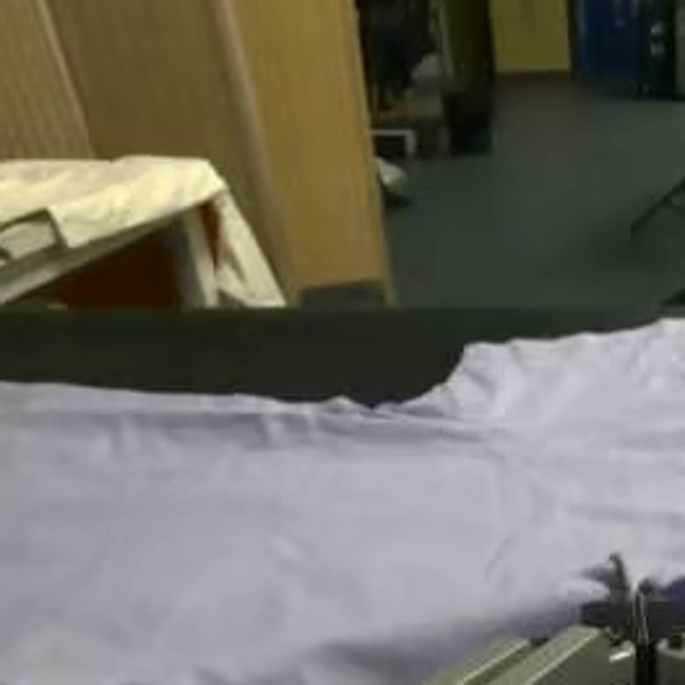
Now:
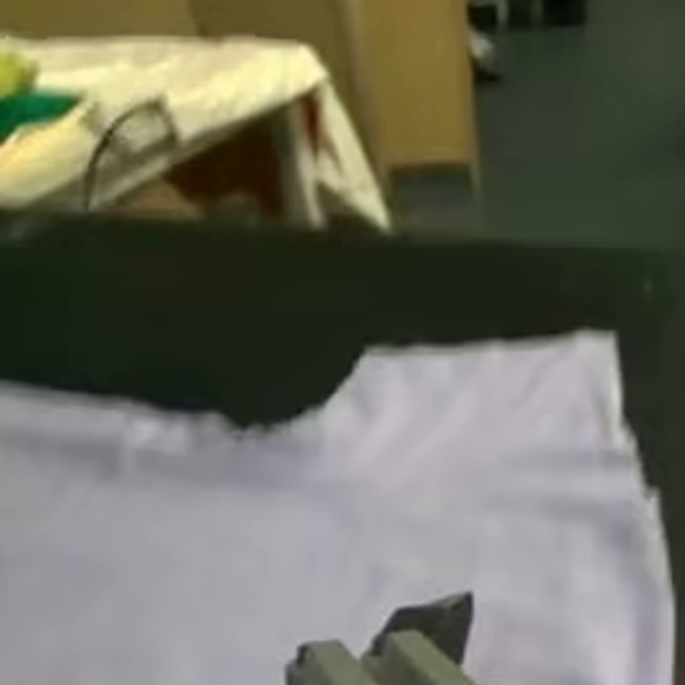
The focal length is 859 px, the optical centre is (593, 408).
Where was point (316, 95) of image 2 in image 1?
[216, 204]
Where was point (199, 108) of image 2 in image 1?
[88, 216]
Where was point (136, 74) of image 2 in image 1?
[21, 190]
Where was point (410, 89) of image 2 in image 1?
[318, 212]
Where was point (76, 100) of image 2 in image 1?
out of view
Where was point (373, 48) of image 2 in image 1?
[279, 174]
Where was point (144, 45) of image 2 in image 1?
[32, 166]
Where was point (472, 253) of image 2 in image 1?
[366, 323]
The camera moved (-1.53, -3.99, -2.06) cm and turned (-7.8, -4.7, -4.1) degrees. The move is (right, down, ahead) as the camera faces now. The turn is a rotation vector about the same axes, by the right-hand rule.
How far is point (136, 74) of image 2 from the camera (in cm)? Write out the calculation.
In image 1: (21, 190)
Lens distortion: too large to triangulate
Estimated depth ≈ 110.4 cm
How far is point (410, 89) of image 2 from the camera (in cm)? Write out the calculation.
In image 1: (318, 212)
Lens distortion: small
With the camera's turn undone = (318, 212) rotated by (7.8, 4.7, 4.1) degrees = (403, 73)
Disparity in y = 73 - 89 = -16 px
Pixels from centre = 73 - 408 = -335 px
Depth = (focal length × move down - pixels from centre × move ahead) / disparity = (859 × (-3.99) - (-335) × (-2.06)) / (-16) = (-3427.41 - 690.1) / (-16) = -4117.51 / (-16) = 257.3 cm
